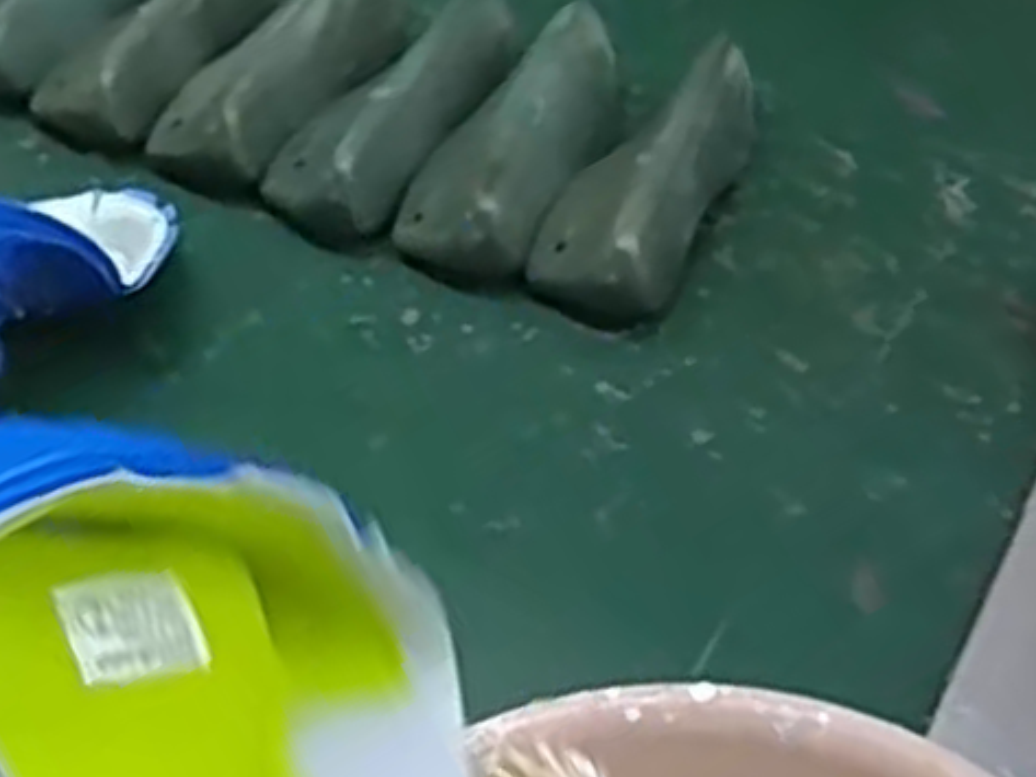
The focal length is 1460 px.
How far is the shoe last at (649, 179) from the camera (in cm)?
84.6
